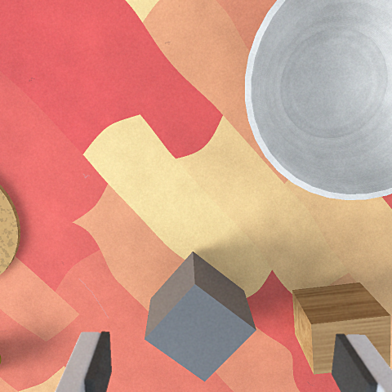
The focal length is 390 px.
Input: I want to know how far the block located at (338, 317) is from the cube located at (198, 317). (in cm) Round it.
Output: Around 8 cm.
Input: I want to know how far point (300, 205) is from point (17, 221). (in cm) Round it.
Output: Around 18 cm.
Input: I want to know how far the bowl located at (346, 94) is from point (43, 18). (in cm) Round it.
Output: Around 18 cm.
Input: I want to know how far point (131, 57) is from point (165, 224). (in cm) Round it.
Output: Around 10 cm.
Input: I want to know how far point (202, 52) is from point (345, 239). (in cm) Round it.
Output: Around 15 cm.
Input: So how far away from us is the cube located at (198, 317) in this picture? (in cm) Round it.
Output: It's roughly 22 cm from the lens.
